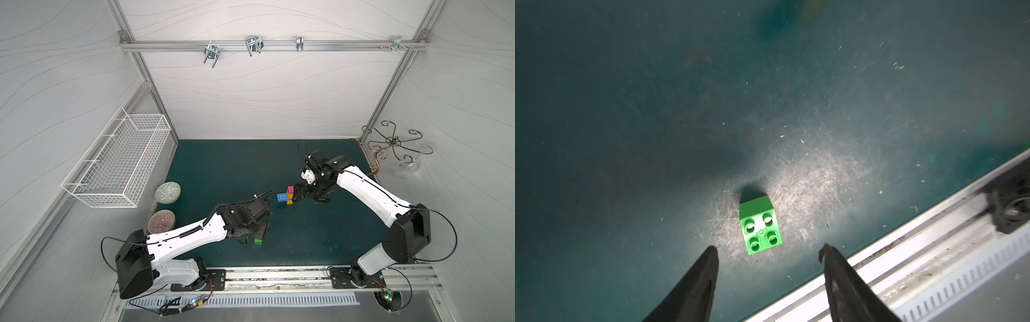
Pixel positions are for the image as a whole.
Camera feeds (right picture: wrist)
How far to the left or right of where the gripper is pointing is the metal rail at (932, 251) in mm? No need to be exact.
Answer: right 206 mm
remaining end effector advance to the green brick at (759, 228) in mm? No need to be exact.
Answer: 48 mm
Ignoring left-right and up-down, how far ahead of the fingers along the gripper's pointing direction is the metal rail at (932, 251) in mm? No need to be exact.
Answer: 90 mm
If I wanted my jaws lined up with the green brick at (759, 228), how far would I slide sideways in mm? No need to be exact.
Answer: left 9 mm
